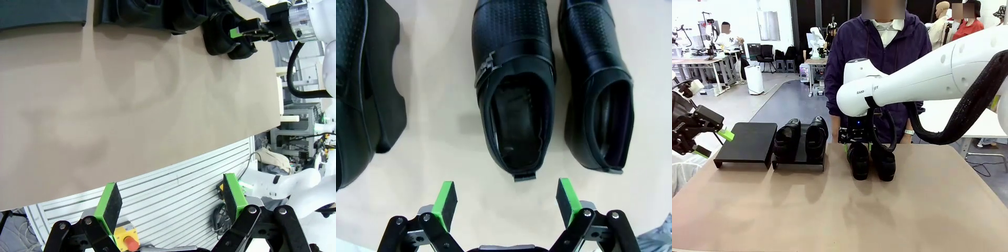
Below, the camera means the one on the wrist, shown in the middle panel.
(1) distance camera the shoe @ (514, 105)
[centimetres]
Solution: 19.7 cm.
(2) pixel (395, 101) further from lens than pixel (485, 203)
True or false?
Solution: False.
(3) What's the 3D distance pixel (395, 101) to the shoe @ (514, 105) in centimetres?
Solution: 15.7 cm.
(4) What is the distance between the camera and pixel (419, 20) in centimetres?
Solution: 21.8 cm.
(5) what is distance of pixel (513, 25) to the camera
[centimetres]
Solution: 17.4 cm.
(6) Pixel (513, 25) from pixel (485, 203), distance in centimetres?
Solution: 27.4 cm.
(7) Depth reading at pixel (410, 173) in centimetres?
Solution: 28.9 cm.
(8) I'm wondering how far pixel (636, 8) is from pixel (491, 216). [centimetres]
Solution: 45.7 cm.
